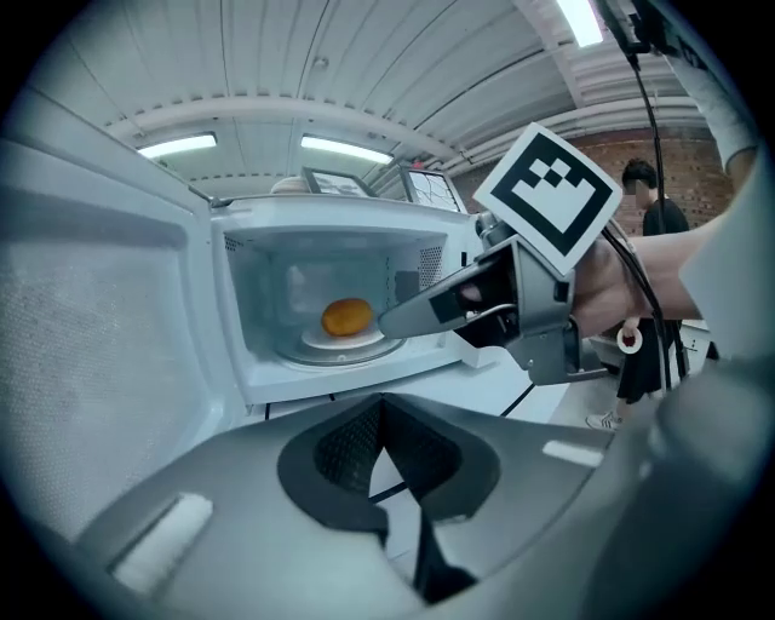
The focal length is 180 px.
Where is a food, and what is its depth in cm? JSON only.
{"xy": [345, 317], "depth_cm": 30.7}
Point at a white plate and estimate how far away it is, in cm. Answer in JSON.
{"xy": [313, 337], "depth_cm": 31.2}
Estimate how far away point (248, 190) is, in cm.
285.6
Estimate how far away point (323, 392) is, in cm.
22.5
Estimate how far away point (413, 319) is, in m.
0.142
